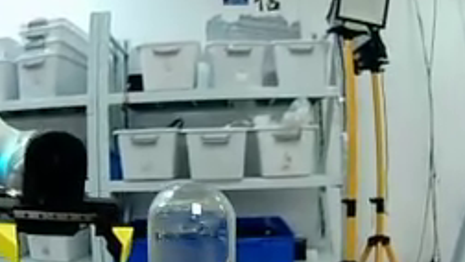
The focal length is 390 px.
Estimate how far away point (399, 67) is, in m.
2.261
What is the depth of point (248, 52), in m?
1.812
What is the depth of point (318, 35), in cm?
229.9
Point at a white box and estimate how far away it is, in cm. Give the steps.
Position in the image: (214, 148)
Endpoints: (189, 153), (244, 153)
Apparent span = 244 − 189 = 55 px
True span ≈ 24.5 cm
Distance from the camera = focal length × true span / apparent span = 390 × 24.5 / 55 = 173.7 cm
